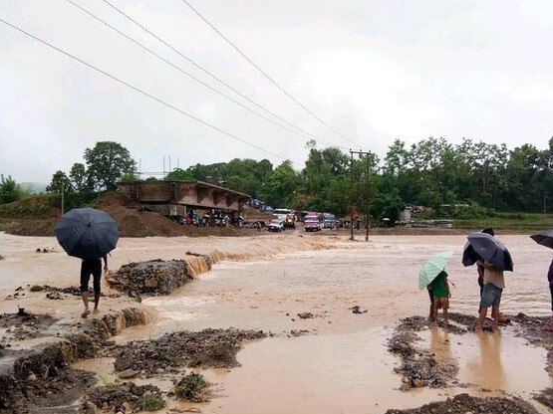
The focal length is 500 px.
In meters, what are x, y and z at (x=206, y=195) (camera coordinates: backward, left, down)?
(-46.87, 6.49, -1.06)

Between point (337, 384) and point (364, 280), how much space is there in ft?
40.9

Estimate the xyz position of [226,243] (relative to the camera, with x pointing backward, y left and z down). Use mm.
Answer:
(-34313, 3393, 2483)

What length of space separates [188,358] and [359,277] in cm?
1325

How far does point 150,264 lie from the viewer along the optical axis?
52.5ft

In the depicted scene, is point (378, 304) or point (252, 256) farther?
point (252, 256)

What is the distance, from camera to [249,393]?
6386 mm

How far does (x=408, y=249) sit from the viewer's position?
36.9 metres

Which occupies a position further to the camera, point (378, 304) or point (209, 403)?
point (378, 304)

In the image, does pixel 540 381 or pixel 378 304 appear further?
pixel 378 304

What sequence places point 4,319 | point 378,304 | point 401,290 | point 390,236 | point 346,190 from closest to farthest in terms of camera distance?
point 4,319, point 378,304, point 401,290, point 390,236, point 346,190

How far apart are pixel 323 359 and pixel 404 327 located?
2730mm

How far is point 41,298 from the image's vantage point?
37.9ft

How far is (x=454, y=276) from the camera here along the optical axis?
64.5ft

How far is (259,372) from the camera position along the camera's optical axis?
7186mm

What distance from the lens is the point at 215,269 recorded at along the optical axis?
2212cm

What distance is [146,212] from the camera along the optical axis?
40.0 meters

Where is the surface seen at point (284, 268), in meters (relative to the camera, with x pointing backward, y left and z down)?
(-23.31, -0.37, 2.84)

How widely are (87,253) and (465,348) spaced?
6.84 m

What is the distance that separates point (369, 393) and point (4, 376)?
14.3 feet

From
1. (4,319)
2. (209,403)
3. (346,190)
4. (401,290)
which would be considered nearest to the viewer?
(209,403)

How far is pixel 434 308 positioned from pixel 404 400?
4.45m

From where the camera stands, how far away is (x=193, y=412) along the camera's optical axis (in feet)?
18.6
